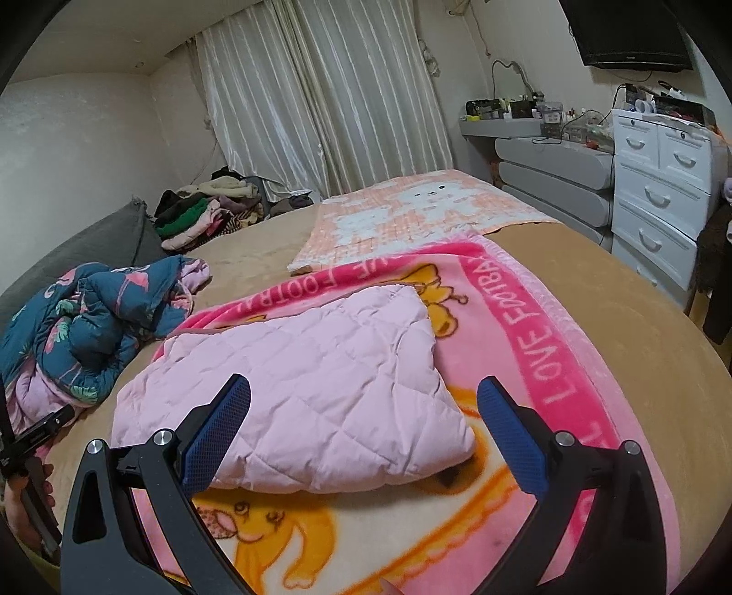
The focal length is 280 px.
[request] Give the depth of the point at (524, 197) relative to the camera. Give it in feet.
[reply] Around 5.3 feet.
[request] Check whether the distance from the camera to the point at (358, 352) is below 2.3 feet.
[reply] yes
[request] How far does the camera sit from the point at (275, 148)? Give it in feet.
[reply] Close to 7.5 feet.
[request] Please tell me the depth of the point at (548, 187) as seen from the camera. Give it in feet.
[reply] Roughly 4.2 feet.
